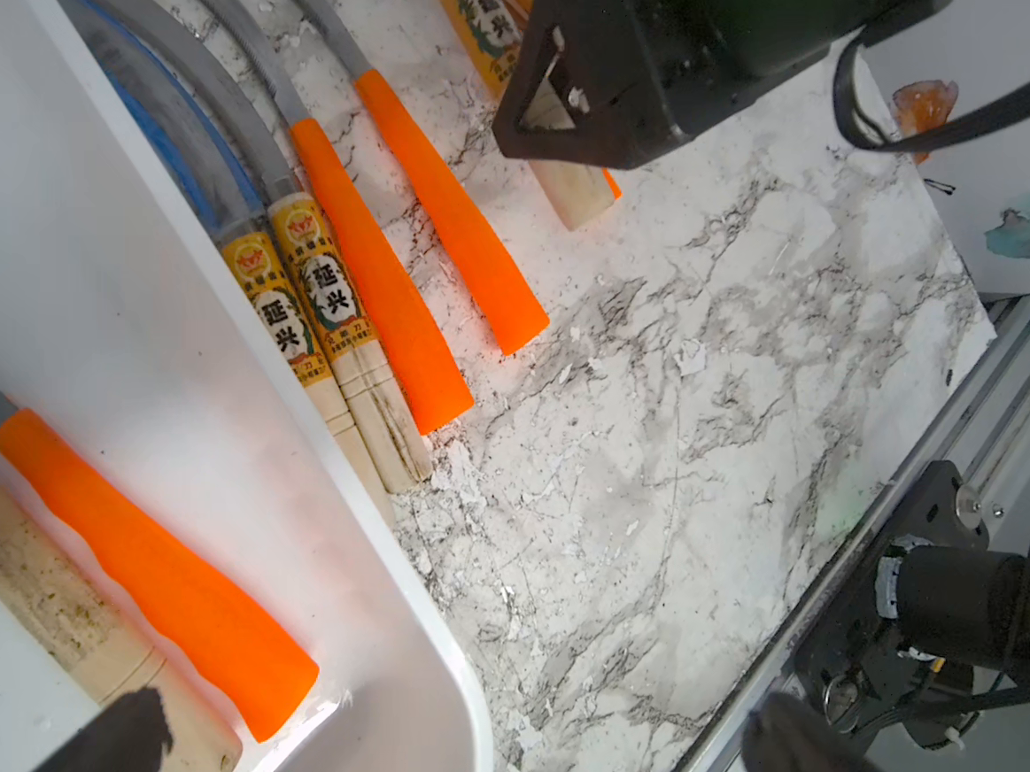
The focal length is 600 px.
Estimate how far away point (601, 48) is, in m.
0.161
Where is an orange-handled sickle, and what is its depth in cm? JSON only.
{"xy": [238, 648], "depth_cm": 22.9}
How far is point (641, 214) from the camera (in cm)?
35.5
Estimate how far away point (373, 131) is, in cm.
29.5
